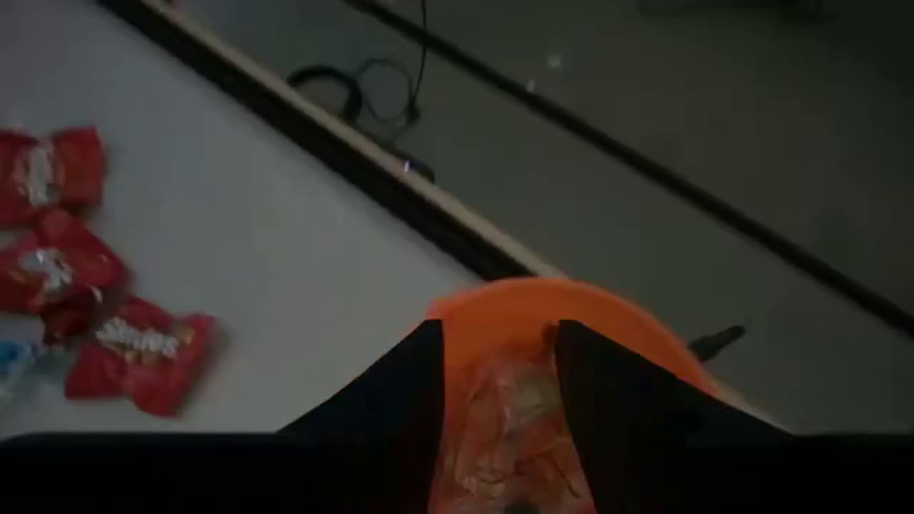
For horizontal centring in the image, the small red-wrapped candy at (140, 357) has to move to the right.
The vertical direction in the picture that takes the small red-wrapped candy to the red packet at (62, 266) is up.
